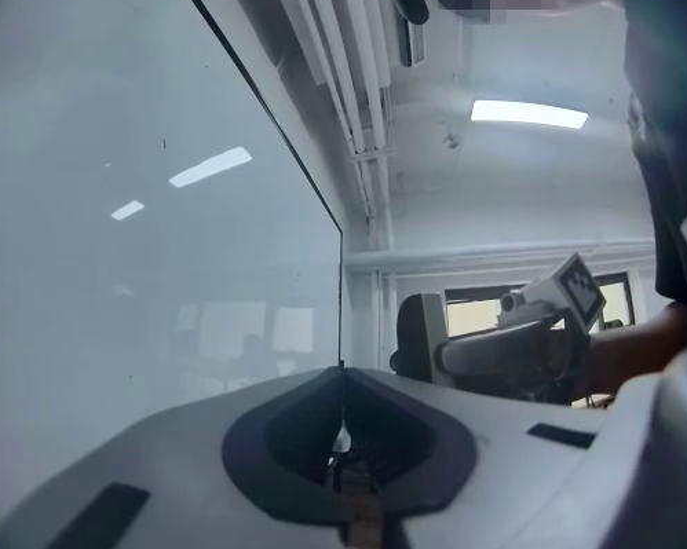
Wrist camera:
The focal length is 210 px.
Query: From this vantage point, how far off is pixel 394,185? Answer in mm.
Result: 2805 millimeters.
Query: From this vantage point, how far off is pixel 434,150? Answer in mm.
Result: 2297 millimeters.
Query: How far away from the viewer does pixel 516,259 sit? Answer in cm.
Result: 203.7 centimeters.
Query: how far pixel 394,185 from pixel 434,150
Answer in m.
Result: 0.732 meters.
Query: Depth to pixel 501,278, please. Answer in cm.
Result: 249.4 centimeters.
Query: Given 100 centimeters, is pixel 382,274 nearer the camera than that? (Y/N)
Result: N.
